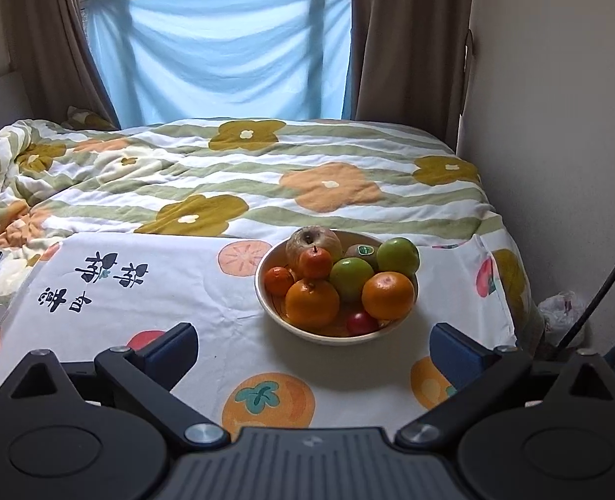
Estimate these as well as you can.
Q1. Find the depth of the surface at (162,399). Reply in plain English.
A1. Measured from the camera, the surface at (162,399) is 6.8 cm away.

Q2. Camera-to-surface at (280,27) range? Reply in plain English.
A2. Measured from the camera, the surface at (280,27) is 146.4 cm away.

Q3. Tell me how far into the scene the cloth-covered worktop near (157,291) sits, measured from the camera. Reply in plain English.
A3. Seen from the camera, the cloth-covered worktop near (157,291) lies at a depth of 47.4 cm.

